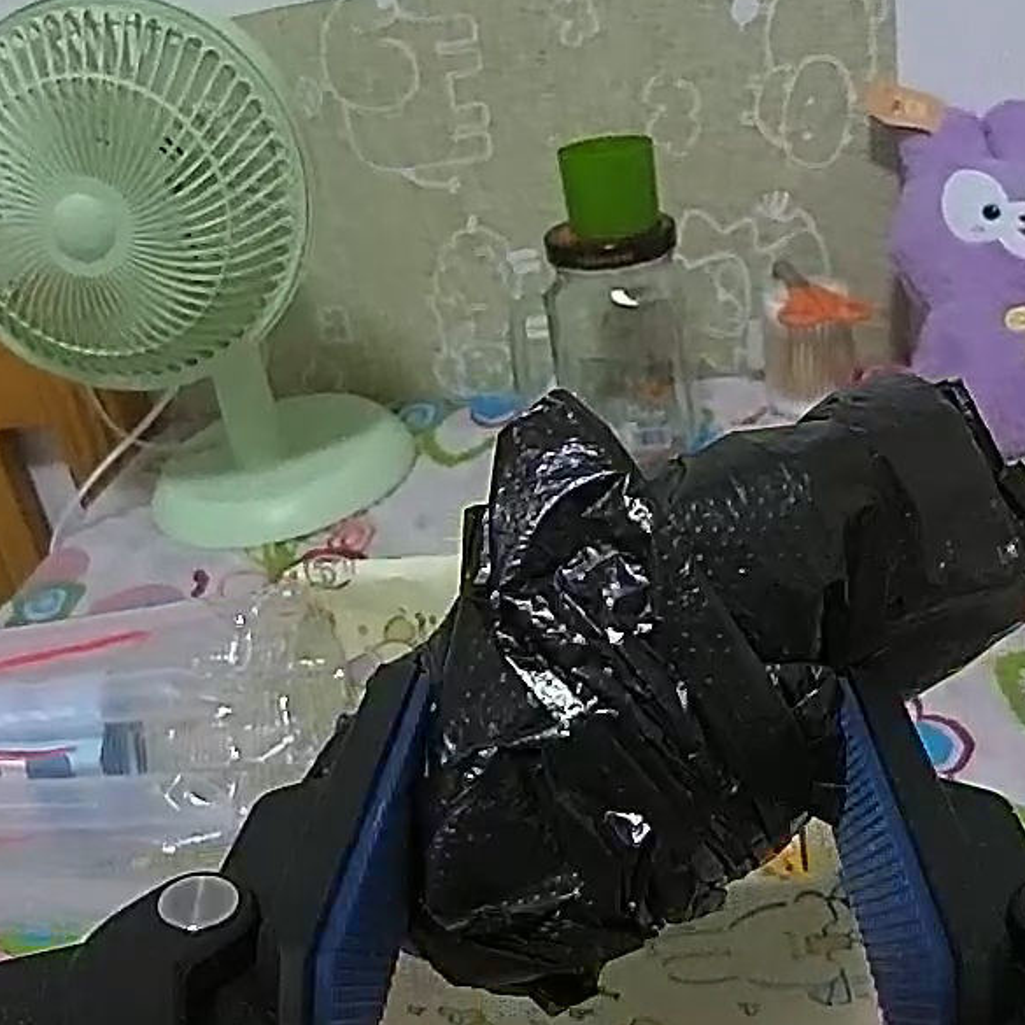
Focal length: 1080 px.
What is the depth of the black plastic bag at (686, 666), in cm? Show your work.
Real size ≈ 4.9 cm
Edge pixels: (494, 461), (818, 807)
Apparent size = sqrt((818 - 494)^2 + (807 - 461)^2) = 474 px
Depth = focal length * real size / apparent size = 1080 * 4.9 / 474 = 11.2 cm
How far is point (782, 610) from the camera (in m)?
0.107
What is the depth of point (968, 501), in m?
0.118
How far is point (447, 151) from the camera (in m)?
0.680
